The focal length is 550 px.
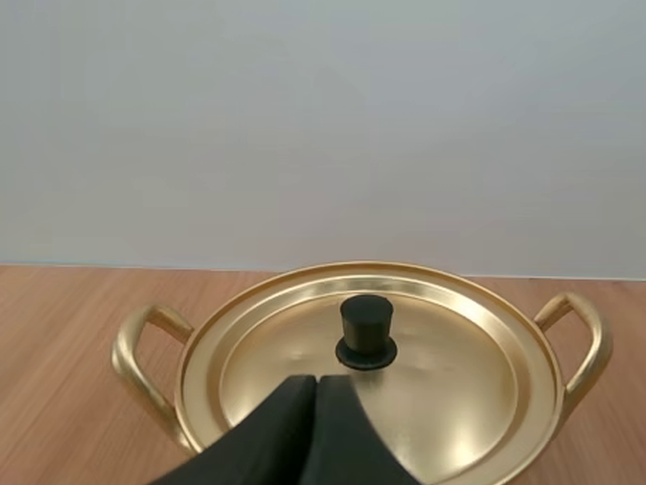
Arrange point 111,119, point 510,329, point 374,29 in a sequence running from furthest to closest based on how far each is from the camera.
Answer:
1. point 111,119
2. point 374,29
3. point 510,329

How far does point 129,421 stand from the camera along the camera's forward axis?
314 millimetres

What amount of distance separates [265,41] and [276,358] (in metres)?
0.217

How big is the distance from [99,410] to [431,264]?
254 mm

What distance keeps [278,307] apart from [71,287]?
226 mm

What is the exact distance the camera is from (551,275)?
0.433 metres

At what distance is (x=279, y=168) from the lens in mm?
411

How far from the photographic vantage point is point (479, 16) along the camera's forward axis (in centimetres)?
34.5

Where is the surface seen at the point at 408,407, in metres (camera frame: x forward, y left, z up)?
(0.215, -0.034, -0.066)

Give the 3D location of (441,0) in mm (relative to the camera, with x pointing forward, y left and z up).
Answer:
(344, -75, 152)

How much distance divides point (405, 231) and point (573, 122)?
0.474ft

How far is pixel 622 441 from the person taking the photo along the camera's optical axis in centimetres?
28.2

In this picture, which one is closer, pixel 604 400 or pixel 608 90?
pixel 604 400

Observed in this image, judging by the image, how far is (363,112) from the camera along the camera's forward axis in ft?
1.259

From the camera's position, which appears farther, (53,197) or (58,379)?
(53,197)

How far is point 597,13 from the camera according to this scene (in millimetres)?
336

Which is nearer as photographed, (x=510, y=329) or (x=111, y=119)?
(x=510, y=329)

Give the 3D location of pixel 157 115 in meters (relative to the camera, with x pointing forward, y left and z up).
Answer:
(0.401, 0.114, 0.089)

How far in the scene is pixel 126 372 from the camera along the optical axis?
0.740ft

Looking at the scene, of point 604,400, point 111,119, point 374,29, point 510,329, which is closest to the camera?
point 510,329

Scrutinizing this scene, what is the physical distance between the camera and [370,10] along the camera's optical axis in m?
0.351

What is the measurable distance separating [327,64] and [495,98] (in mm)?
116

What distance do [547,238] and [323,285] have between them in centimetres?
21.2
